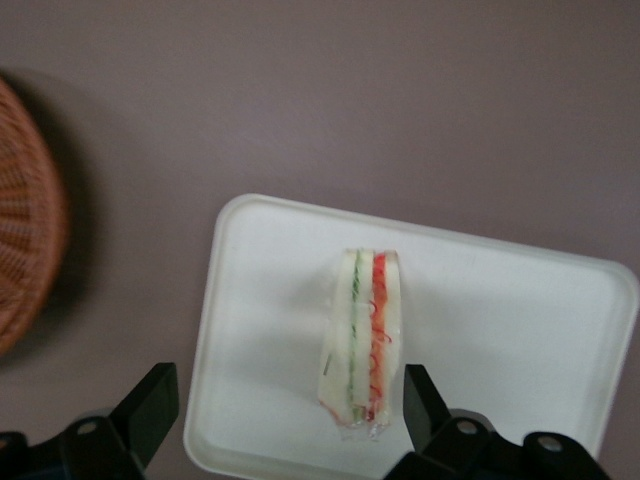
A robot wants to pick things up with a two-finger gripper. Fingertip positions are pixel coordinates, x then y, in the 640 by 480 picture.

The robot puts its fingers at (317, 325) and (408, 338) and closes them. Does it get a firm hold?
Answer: Yes

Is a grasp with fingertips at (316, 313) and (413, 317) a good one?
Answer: Yes

